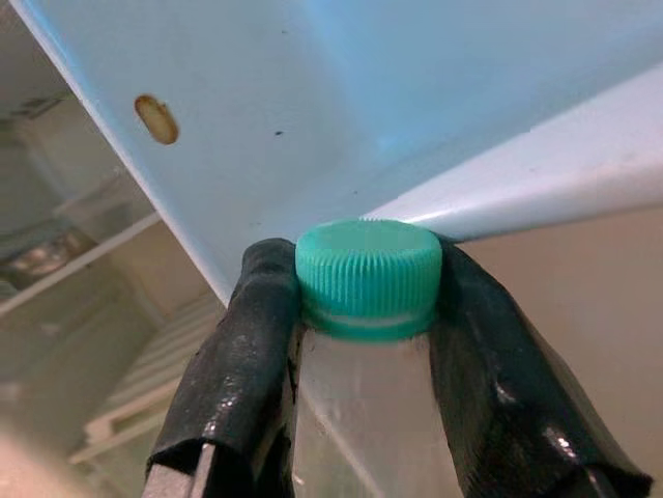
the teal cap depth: 7.3 cm
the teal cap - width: 2.7 cm
